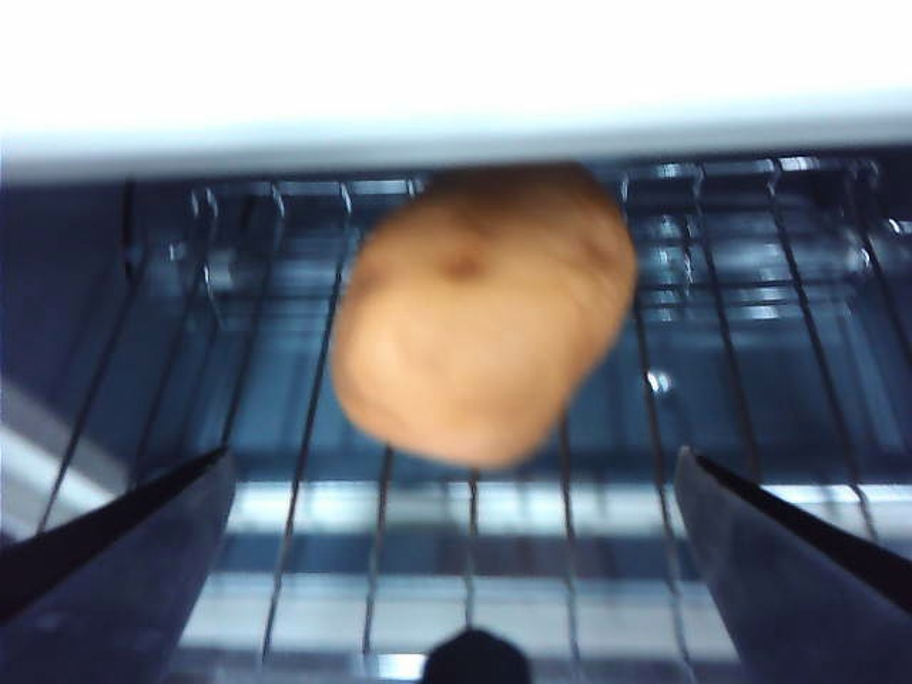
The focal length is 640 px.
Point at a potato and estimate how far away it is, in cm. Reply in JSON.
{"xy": [489, 295], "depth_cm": 12.8}
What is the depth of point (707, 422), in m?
0.225
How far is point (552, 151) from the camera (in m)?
0.090
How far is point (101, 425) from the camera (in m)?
0.194
